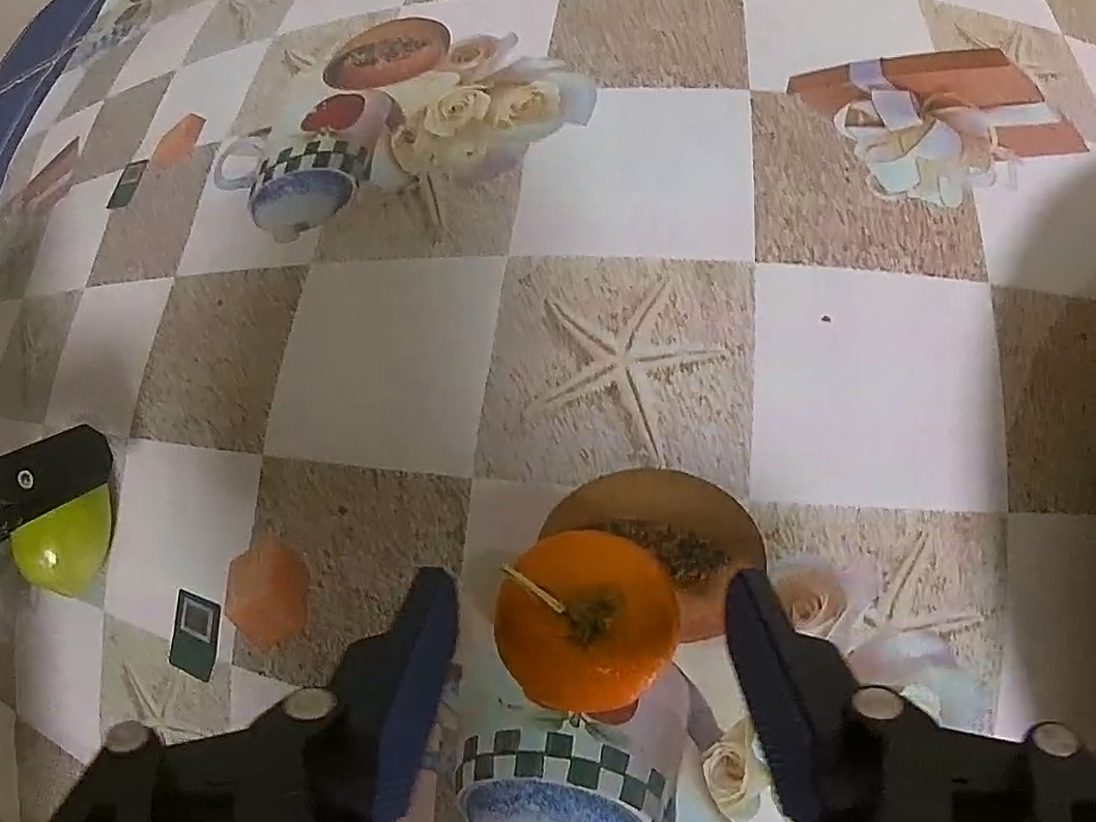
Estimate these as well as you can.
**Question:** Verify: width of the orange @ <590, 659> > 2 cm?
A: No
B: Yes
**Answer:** B: Yes

